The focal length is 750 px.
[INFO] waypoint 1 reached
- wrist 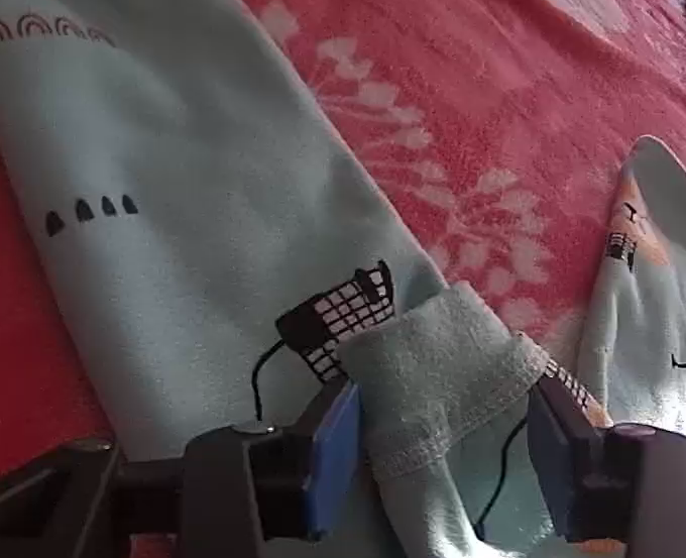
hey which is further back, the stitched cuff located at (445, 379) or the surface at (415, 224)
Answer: the surface at (415, 224)
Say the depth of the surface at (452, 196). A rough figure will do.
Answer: ~265 millimetres
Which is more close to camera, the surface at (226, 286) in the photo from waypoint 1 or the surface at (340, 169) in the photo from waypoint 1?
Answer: the surface at (226, 286) in the photo from waypoint 1
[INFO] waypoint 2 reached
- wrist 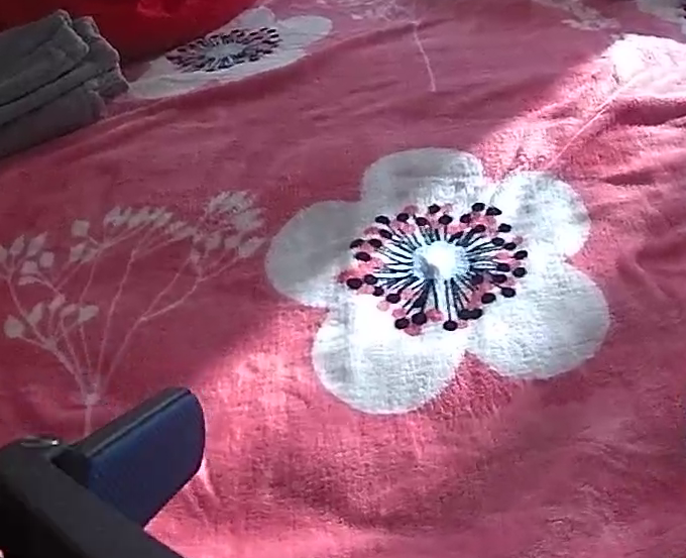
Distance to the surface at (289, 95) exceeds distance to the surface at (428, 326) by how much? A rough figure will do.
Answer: ~222 millimetres
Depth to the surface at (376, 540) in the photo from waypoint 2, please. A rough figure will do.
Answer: ~332 millimetres
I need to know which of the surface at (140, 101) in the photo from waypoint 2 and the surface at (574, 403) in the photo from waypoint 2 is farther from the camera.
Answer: the surface at (140, 101) in the photo from waypoint 2
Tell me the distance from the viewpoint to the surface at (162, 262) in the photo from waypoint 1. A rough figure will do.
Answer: ~170 millimetres
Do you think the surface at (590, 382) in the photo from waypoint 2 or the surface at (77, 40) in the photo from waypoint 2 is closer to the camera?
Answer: the surface at (590, 382) in the photo from waypoint 2
